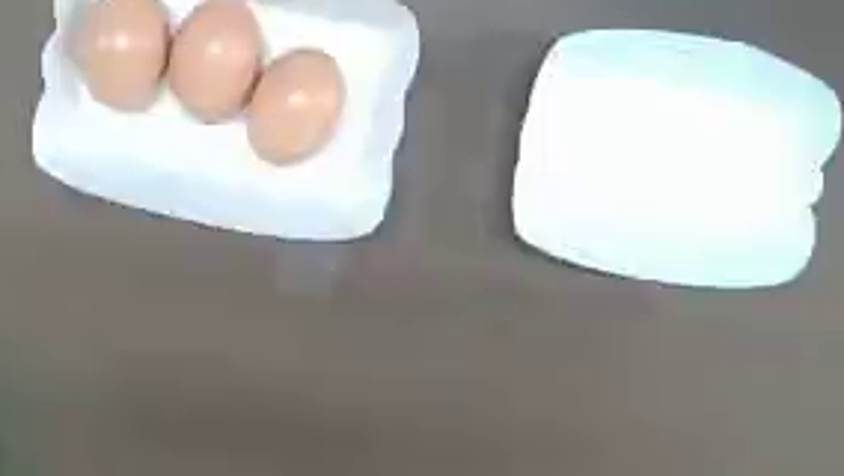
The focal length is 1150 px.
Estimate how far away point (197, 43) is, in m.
0.54
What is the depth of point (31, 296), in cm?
58.7
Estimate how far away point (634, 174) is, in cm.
55.2
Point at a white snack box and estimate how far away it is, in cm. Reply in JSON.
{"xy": [676, 162], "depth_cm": 54.8}
